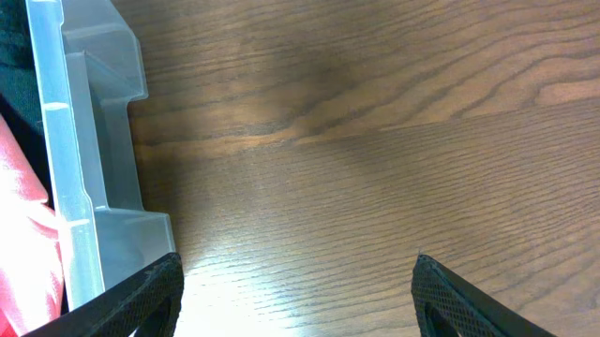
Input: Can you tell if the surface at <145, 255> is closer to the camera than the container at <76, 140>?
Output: No.
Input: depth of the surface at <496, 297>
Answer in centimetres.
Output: ~25.6 cm.
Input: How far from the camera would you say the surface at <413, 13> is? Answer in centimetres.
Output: ~27.9 cm.
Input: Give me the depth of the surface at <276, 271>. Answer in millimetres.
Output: ~254 mm.
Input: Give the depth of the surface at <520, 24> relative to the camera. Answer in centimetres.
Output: ~28.1 cm.
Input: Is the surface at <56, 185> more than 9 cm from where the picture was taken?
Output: Yes.
